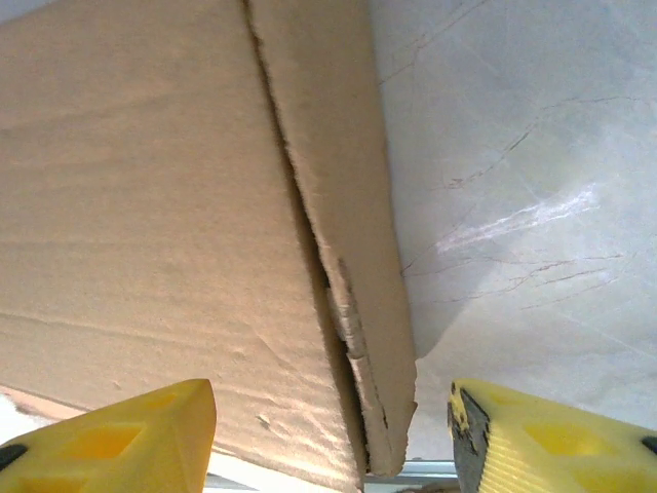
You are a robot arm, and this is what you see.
The depth of the point at (343, 230) is 110 mm.
The distance between the lens and the point at (72, 20) is 139 mm.
The real-world distance between the point at (127, 87) and the point at (368, 468) is approximately 158 mm.
The estimated depth of the point at (488, 49) from the camera is 109 mm.
From where the picture was taken, the point at (368, 468) is about 145 mm away.
